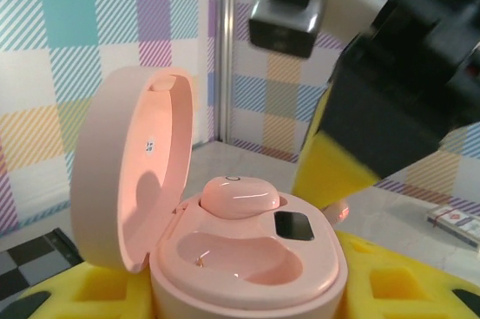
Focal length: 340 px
Operator: Determine the bigger item in real life: the small box near (476, 233) or the pink earbud near (229, 197).
Robot: small box
Operator: If the robot picked up the small box near (476, 233), would it need to carry it left or right to reach the pink earbud near (229, 197)?
Robot: left
Operator: Is the pink earbud near (229, 197) farther from the camera or closer to it than the pink charging case near (206, 273)?
Robot: farther
